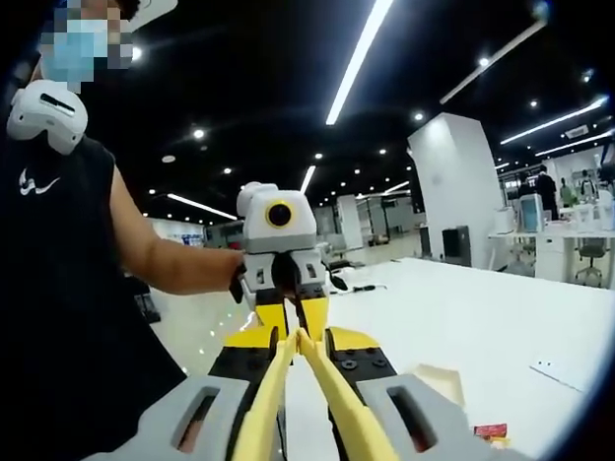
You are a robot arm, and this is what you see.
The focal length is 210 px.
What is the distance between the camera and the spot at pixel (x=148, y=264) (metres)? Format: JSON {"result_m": 0.275}
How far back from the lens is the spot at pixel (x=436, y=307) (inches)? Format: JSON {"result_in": 28.1}
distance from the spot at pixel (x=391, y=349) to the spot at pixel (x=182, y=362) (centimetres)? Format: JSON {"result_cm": 234.2}
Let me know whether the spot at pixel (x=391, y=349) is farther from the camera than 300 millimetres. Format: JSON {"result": true}
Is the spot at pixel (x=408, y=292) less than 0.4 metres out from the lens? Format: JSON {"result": false}
